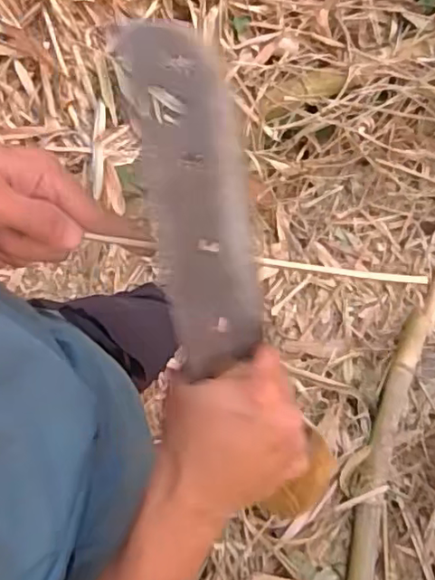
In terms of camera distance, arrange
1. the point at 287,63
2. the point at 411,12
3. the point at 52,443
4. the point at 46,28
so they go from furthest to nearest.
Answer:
the point at 411,12 > the point at 287,63 > the point at 46,28 > the point at 52,443

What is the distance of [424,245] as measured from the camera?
1603 millimetres

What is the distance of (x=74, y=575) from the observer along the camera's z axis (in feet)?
1.384

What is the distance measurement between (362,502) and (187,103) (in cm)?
124.0

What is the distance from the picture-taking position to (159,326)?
2.937 feet

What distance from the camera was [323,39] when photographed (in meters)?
1.435

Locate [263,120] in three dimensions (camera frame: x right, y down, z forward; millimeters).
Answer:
(116, -425, 1428)

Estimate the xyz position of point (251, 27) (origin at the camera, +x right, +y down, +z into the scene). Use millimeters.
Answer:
(87, -664, 1431)

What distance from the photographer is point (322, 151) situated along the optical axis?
1.530 metres

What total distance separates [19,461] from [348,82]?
1.322 metres

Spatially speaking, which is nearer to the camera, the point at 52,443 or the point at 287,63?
the point at 52,443

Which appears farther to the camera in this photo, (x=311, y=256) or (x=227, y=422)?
(x=311, y=256)

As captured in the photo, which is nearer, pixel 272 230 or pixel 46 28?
pixel 46 28

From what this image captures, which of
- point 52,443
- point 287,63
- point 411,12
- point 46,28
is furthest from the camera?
point 411,12

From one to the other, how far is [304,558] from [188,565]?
41.63 inches

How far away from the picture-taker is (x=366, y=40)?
1.525 metres

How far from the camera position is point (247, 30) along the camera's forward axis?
1.435 m

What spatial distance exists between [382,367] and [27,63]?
1119mm

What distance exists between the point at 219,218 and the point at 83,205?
8.2 centimetres

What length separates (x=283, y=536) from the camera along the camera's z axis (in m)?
1.285

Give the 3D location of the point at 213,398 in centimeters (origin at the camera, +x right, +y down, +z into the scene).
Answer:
(-0.2, 6.7, 36.2)

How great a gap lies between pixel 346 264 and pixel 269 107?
18.65 inches

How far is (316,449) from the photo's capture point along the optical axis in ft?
1.521
